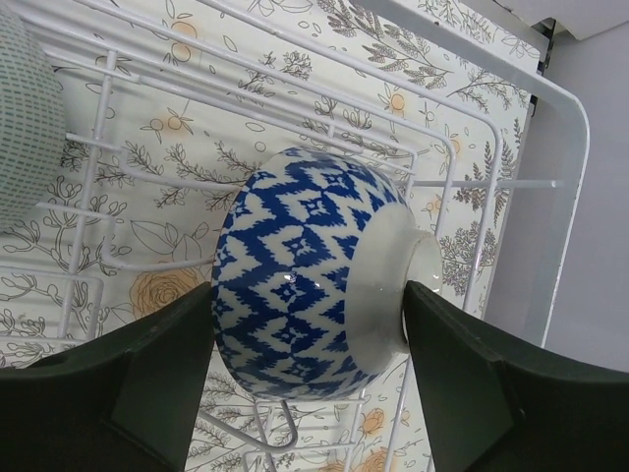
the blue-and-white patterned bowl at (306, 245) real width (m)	0.07
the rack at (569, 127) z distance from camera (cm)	17
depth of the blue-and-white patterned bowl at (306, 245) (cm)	13
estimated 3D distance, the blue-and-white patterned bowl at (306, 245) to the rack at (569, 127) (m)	0.13
